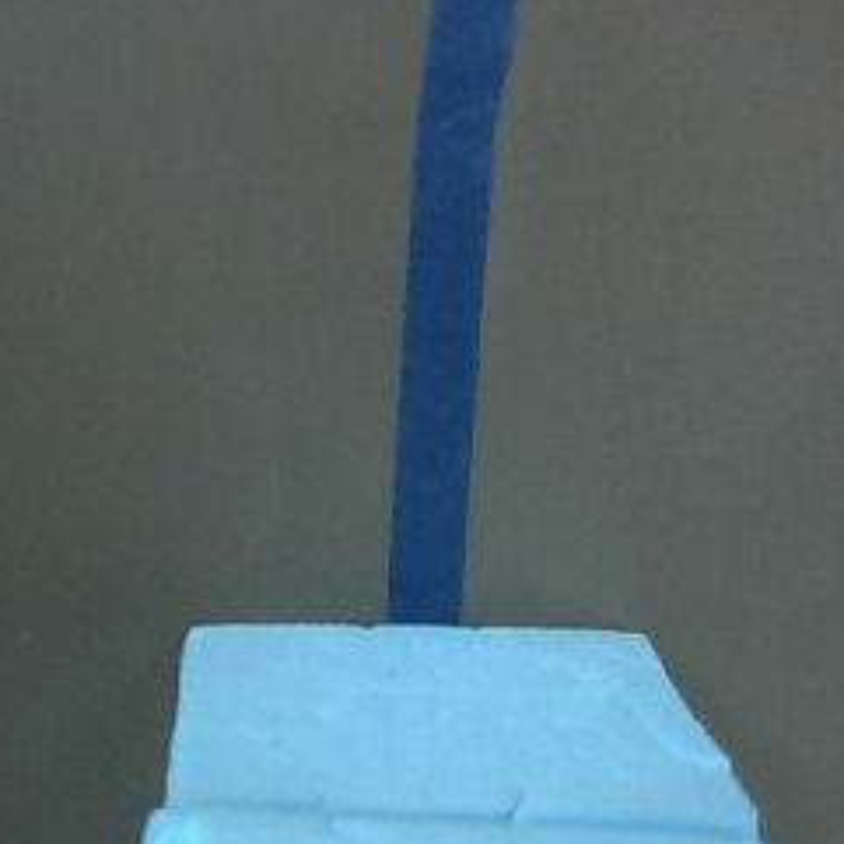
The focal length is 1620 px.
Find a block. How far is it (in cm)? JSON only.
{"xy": [457, 723], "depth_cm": 18.2}
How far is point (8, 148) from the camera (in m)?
0.200
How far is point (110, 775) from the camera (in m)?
0.220
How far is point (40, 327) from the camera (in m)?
0.205
